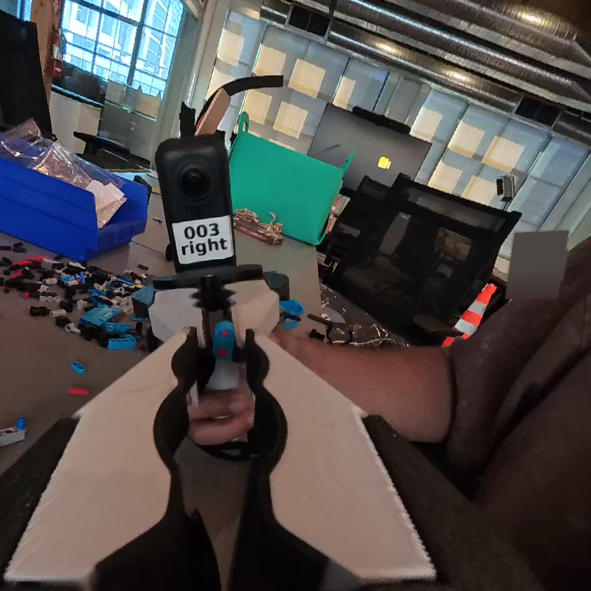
1. Which is more close to camera, the bent grey beam near (12, 437) or the spot at (411, 8)?
The bent grey beam near (12, 437).
2. How much distance separates the camera from the blue bin near (21, 192) (m)? No need to be exact.
About 0.6 m.
3. Next, the distance between the bent grey beam near (12, 437) and the blue bin near (21, 192). In m, please. No need to be exact.
About 0.4 m.
4. Which is further into the scene, the spot at (112, 155) or the spot at (364, 1)?
The spot at (364, 1).
